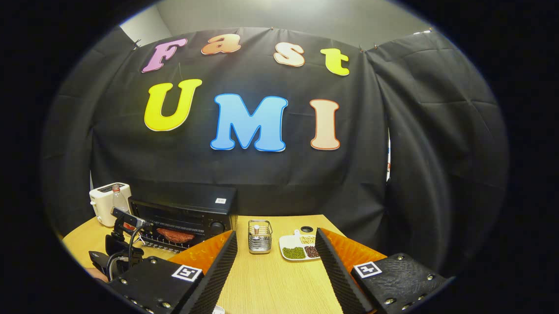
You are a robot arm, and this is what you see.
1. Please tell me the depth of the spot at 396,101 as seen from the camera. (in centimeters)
About 66.3 cm.
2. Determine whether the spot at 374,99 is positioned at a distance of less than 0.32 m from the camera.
Nope.
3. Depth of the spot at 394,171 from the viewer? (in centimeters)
About 66.9 cm.
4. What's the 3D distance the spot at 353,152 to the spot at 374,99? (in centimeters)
About 40.6 cm.
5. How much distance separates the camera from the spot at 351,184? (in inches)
About 29.8 in.
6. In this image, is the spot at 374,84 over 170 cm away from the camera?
Nope.
